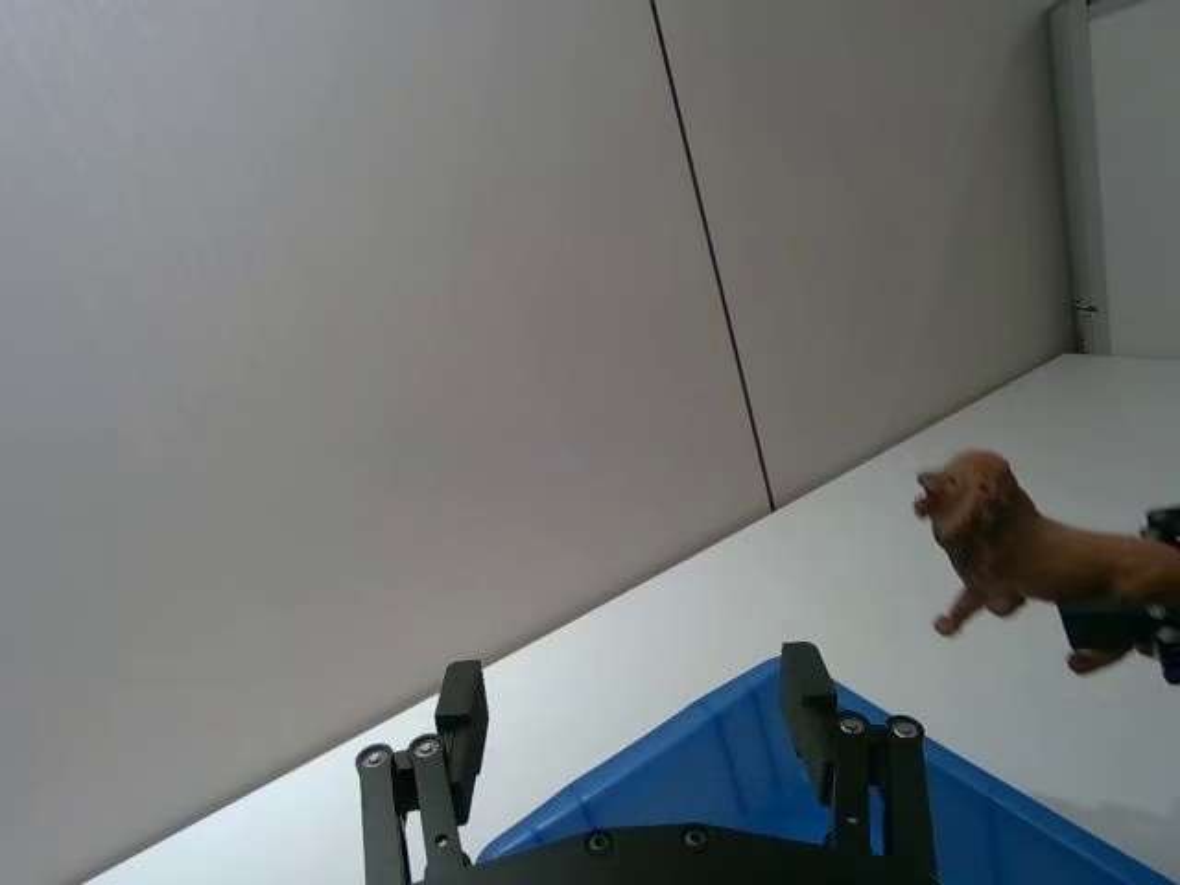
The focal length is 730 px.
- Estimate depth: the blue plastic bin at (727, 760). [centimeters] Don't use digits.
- Thirty-five centimetres
